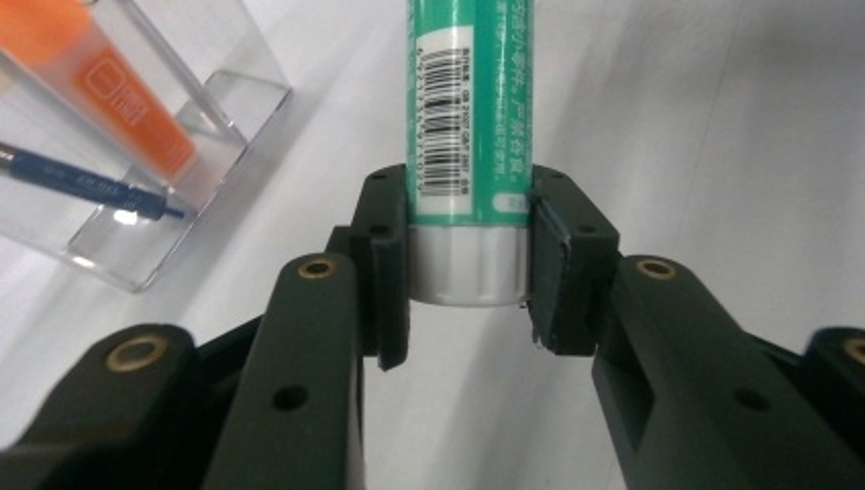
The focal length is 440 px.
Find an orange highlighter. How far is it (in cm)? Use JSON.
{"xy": [56, 41], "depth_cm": 13.5}
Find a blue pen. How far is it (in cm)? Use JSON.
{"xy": [27, 168], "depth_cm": 15.5}
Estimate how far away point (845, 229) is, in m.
0.15
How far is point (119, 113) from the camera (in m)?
0.16
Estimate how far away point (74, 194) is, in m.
0.17
